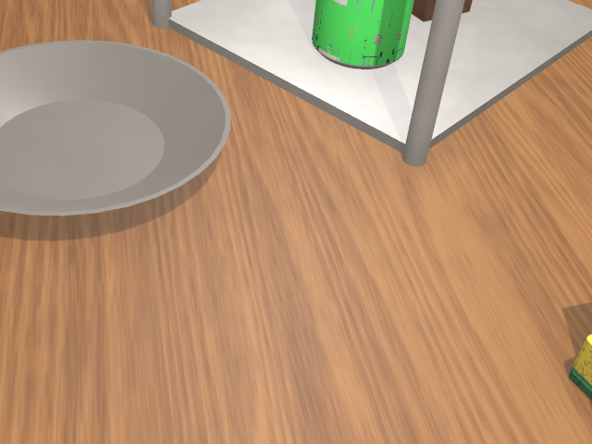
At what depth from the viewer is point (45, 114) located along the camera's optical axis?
474 mm

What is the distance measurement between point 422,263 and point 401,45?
197mm

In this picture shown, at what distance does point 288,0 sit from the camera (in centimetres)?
61.5

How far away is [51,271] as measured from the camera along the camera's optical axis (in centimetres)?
38.0

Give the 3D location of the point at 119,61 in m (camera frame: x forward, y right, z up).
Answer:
(0.500, -0.112, 0.102)

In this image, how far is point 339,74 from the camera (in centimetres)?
53.4

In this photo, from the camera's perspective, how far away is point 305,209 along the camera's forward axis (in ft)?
1.419

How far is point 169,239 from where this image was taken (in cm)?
40.5

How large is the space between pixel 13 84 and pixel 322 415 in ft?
0.949

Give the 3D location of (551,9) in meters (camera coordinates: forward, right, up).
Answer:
(0.643, 0.207, 0.172)

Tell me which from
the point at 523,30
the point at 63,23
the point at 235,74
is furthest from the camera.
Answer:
the point at 523,30

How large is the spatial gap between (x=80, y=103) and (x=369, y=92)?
0.186 meters

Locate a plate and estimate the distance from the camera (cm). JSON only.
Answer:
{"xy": [67, 128], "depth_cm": 46.5}

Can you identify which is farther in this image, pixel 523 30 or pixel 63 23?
pixel 523 30

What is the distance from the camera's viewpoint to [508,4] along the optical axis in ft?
2.113

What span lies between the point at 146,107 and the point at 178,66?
3.4 centimetres

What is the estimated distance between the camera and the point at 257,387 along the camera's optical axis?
338 mm
